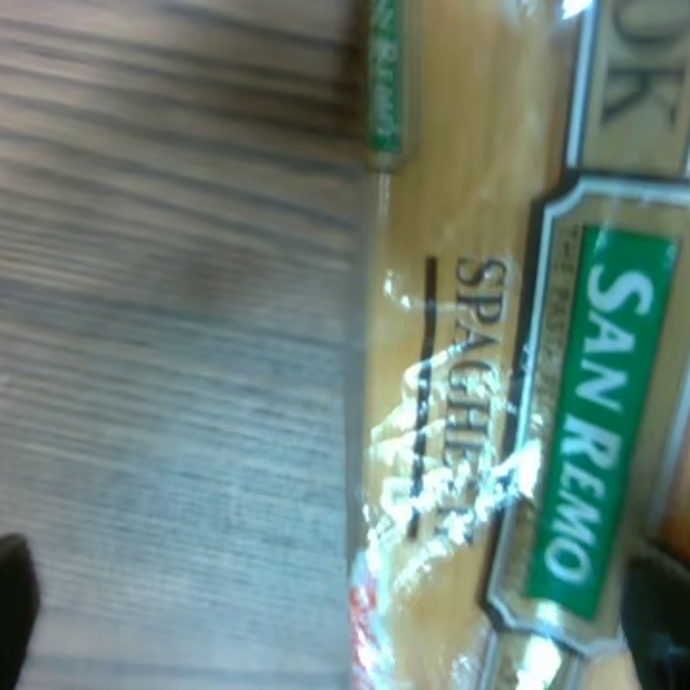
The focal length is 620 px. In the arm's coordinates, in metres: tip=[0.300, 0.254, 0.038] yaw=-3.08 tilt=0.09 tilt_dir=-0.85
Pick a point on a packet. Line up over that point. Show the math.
Packet: pixel (658, 160)
Going straight down, the gripper lands at: (338, 427)
Gap right in the image ~ 0.042 m
Gap up in the image ~ 0.061 m
Image right, in the arm's axes = (cos(yaw), sin(yaw)) = (cos(-3.08), sin(-3.08)) = (-0.998, -0.062)
Image up, in the arm's axes = (-sin(yaw), cos(yaw)) = (0.062, -0.998)
Move = gap right * image right + gap up * image up = 0.042 * (-0.998, -0.062) + 0.061 * (0.062, -0.998) = (-0.038, -0.063) m
New position = tip + move = (0.300, 0.254) + (-0.038, -0.063) = (0.262, 0.191) m
Length of the move = sqrt((-0.038)**2 + (-0.063)**2) = 0.074 m
Lined up before moving (within 0.02 m)? 0.074 >= 0.02, so no
